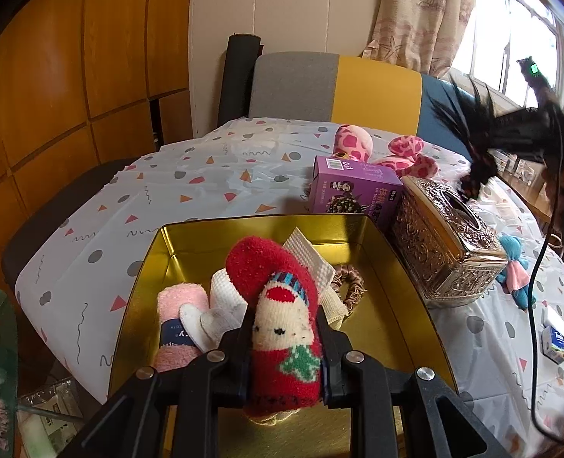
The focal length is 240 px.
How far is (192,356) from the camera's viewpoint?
15.6 cm

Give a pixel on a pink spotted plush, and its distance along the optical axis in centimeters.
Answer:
(408, 146), 36.6 centimeters

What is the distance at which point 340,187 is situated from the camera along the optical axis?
0.940ft

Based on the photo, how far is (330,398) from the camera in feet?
0.194

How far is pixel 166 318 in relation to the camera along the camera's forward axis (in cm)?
18.1

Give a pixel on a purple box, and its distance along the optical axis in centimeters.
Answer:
[357,189], 28.6 centimeters

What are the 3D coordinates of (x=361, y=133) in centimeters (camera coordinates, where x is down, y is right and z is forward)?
(-16.9, 13.7, 37.2)

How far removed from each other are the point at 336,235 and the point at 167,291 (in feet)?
0.730

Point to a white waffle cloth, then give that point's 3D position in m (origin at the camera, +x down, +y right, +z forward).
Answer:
(309, 254), at (0.026, 0.027, 0.237)

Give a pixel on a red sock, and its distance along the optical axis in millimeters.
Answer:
(282,315), 80 millimeters

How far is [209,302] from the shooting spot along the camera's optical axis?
241mm

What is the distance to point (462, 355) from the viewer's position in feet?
0.610

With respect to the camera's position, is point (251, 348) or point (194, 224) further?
point (194, 224)

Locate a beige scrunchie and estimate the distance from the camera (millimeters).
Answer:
(353, 289), 251 millimeters

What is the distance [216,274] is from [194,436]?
0.699ft

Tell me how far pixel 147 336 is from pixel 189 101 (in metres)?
1.461

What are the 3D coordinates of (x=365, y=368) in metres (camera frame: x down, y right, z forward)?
(0.046, 0.028, 0.065)

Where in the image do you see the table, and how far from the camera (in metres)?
[193,196], 0.421 metres

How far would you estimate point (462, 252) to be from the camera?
188mm

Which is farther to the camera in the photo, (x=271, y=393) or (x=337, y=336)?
(x=337, y=336)

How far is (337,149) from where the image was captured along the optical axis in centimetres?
38.4

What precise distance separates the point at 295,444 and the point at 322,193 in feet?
0.905

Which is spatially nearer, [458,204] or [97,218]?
[458,204]
